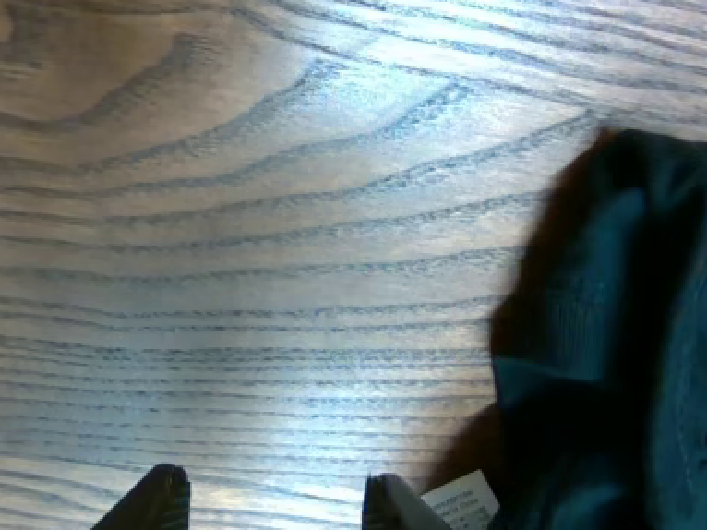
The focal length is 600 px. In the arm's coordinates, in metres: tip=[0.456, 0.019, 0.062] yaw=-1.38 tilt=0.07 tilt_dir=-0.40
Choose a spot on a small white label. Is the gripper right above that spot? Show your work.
Small white label: at (460, 501)
Going straight down, the gripper lands at: (267, 313)
Gap right in the picture ≈ 0.059 m
Gap up in the picture ≈ -0.065 m
Picture right, in the arm's axes = (cos(yaw), sin(yaw)) = (cos(-1.38), sin(-1.38)) = (0.190, -0.982)
Picture up, in the arm's axes = (-sin(yaw), cos(yaw)) = (0.982, 0.190)
Move = gap right × picture right + gap up × picture up = 0.059 × (0.190, -0.982) + (-0.065) × (0.982, 0.190) = (-0.053, -0.070) m
Goal = tip + move = (0.456, 0.019) + (-0.053, -0.070) = (0.403, -0.051) m
Distance to move = √((-0.053)² + (-0.070)²) = 0.088 m
Lined up (within 0.02 m)? 0.088 ≥ 0.02, so no
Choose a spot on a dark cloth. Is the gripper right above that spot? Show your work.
Dark cloth: at (682, 344)
Going straight down, the gripper lands at: (267, 313)
Gap right in the picture ≈ 0.107 m
Gap up in the picture ≈ -0.005 m
Picture right, in the arm's axes = (cos(yaw), sin(yaw)) = (cos(-1.38), sin(-1.38)) = (0.190, -0.982)
Picture up, in the arm's axes = (-sin(yaw), cos(yaw)) = (0.982, 0.190)
Move = gap right × picture right + gap up × picture up = 0.107 × (0.190, -0.982) + (-0.005) × (0.982, 0.190) = (0.015, -0.106) m
Goal = tip + move = (0.456, 0.019) + (0.015, -0.106) = (0.471, -0.087) m
Distance to move = √(0.015² + (-0.106)²) = 0.107 m
Lined up (within 0.02 m)? 0.107 ≥ 0.02, so no
